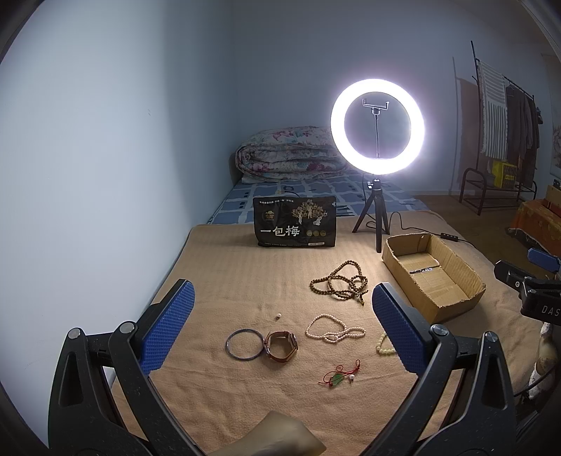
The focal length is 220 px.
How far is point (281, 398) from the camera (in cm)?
24.4
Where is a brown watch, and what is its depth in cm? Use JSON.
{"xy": [281, 346], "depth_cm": 33.6}
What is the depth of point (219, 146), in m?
1.083
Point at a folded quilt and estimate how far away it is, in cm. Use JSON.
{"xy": [291, 154], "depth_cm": 127.7}
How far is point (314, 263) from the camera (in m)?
0.551
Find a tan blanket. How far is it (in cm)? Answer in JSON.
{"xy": [224, 267], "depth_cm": 55.9}
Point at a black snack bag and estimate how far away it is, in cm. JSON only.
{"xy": [295, 226], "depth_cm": 61.6}
